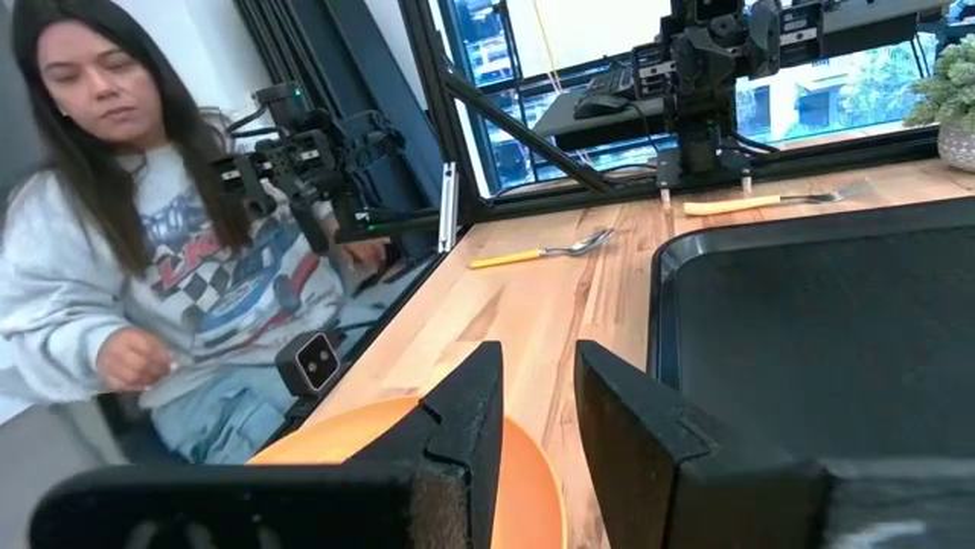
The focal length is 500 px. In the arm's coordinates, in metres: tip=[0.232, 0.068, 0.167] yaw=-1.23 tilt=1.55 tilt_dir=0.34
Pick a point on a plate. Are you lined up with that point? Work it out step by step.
Plate: pixel (323, 443)
Spot straight below the gripper: below the picture
Gap right in the picture ≈ -0.181 m
Gap up in the picture ≈ 0.200 m
Picture right, in the arm's axes = (cos(yaw), sin(yaw)) = (cos(-1.23), sin(-1.23)) = (0.334, -0.942)
Picture up, in the arm's axes = (-sin(yaw), cos(yaw)) = (0.942, 0.334)
Move = gap right × picture right + gap up × picture up = -0.181 × (0.334, -0.942) + 0.200 × (0.942, 0.334) = (0.128, 0.237) m
Target = tip + move = (0.232, 0.068) + (0.128, 0.237) = (0.360, 0.305) m
Distance to move = √(0.128² + 0.237²) = 0.269 m
Lined up (within 0.02 m)? 0.269 ≥ 0.02, so no
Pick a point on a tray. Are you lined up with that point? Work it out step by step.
Tray: pixel (814, 307)
Spot straight below the gripper: below the picture
Gap right in the picture ≈ 0.217 m
Gap up in the picture ≈ 0.270 m
Picture right, in the arm's axes = (cos(yaw), sin(yaw)) = (cos(-1.23), sin(-1.23)) = (0.334, -0.942)
Picture up, in the arm's axes = (-sin(yaw), cos(yaw)) = (0.942, 0.334)
Move = gap right × picture right + gap up × picture up = 0.217 × (0.334, -0.942) + 0.270 × (0.942, 0.334) = (0.327, -0.114) m
Target = tip + move = (0.232, 0.068) + (0.327, -0.114) = (0.559, -0.046) m
Distance to move = √(0.327² + (-0.114)²) = 0.346 m
Lined up (within 0.02 m)? 0.346 ≥ 0.02, so no
